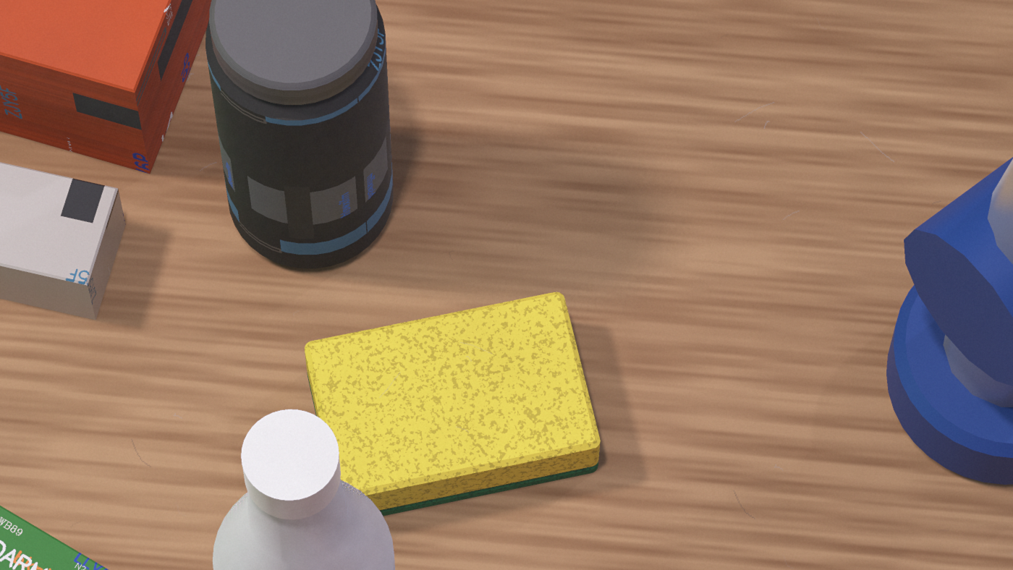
From the lens, the jar @ (302, 125) is about 1.30 m away.
The distance between the lens and point (641, 317) is 1.41 m.
The straight-line distance between the jar @ (302, 125) and point (641, 317) is 0.18 m.
From point (609, 229) to the sponge @ (456, 403) it is 0.11 m.
The camera sees the sponge @ (456, 403) at a depth of 1.36 m.
